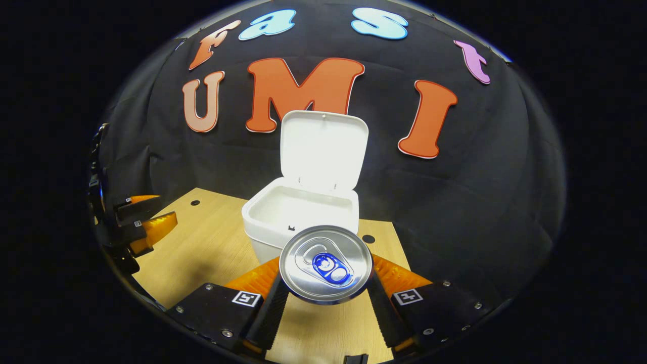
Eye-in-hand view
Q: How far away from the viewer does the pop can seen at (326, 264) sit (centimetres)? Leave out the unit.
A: 10.5
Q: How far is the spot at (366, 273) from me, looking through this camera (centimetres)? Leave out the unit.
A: 10.0
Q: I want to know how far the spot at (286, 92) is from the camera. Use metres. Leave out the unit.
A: 0.383
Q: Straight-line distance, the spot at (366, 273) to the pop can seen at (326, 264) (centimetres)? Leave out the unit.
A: 3.1
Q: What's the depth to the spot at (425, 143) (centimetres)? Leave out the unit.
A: 43.7
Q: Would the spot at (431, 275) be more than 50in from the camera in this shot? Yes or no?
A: no
